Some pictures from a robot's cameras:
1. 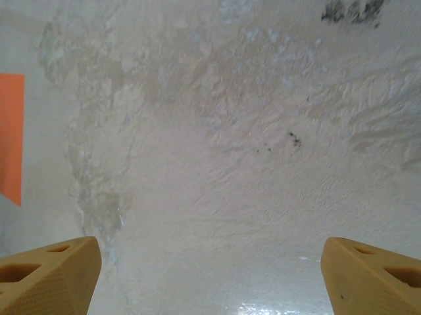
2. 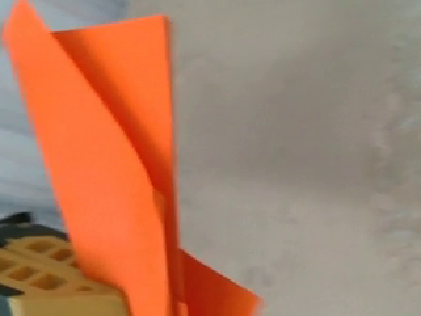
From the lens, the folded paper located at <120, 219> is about 18.7 centimeters away.
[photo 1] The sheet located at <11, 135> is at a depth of 39.5 centimeters.
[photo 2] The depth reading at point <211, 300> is 20.0 centimeters.
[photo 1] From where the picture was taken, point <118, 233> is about 25.7 centimeters away.
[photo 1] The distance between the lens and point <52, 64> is 31.3 centimeters.
